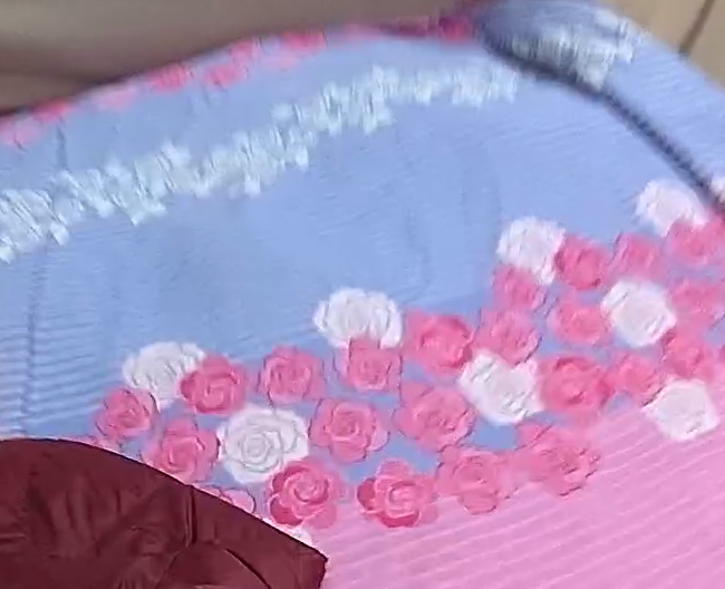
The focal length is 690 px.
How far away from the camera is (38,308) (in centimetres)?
32.3

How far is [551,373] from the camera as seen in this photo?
0.983 feet

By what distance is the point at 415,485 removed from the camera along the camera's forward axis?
259 millimetres

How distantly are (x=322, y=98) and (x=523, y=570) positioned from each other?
12.37 inches

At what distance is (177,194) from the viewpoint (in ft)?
1.25

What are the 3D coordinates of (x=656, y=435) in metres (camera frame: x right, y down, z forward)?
(0.130, 0.051, 0.275)

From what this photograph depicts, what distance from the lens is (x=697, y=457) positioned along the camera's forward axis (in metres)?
0.27

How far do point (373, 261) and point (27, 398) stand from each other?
0.18 m

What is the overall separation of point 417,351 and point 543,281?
0.262 ft

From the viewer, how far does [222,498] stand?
25.3 centimetres

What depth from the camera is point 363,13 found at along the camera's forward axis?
1.700 feet

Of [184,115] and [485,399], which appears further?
[184,115]

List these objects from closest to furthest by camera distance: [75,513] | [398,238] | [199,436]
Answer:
[75,513] < [199,436] < [398,238]

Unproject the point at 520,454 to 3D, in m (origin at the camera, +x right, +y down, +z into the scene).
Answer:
(0.066, 0.061, 0.269)

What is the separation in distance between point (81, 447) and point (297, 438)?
0.09 meters

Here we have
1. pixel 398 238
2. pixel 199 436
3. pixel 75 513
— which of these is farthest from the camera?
pixel 398 238

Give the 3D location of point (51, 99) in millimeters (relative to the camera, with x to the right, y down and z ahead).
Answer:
(-218, -157, 465)

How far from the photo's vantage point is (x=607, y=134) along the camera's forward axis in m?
0.41

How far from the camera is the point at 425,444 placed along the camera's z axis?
273 millimetres

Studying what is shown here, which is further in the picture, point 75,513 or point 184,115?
point 184,115

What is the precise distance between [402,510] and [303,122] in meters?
0.26

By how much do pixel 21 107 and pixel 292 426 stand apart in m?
0.35

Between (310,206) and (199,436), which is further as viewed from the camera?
(310,206)
